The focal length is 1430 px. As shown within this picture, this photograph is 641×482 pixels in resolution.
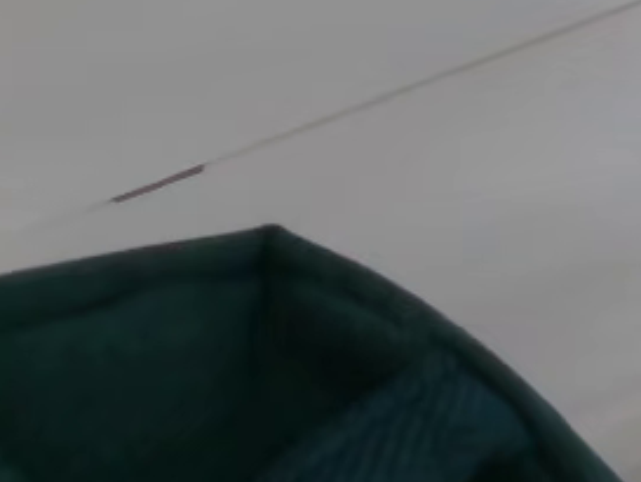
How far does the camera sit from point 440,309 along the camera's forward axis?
924mm

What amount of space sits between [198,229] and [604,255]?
0.342 metres

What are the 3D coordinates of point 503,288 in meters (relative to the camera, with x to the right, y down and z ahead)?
(0.119, 0.031, 0.927)

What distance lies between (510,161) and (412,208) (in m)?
0.059

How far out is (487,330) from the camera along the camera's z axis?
0.996m

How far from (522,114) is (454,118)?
41 mm

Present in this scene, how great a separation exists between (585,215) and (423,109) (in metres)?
0.227

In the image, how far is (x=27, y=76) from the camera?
0.545 metres

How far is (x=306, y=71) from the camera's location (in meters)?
0.605

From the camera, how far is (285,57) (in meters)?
0.591

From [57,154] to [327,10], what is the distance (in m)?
0.128

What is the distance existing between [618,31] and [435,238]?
19.4 cm

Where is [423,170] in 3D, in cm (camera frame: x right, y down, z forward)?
(5.3, -3.6, 73.1)

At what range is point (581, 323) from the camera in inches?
41.65

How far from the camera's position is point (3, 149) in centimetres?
58.5

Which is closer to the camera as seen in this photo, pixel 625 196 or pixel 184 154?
pixel 184 154

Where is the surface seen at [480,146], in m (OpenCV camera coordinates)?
(0.082, -0.048, 0.728)

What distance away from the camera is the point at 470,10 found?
60.6 centimetres

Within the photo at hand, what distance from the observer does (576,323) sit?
1.053 m

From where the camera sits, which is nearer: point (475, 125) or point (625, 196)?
point (475, 125)
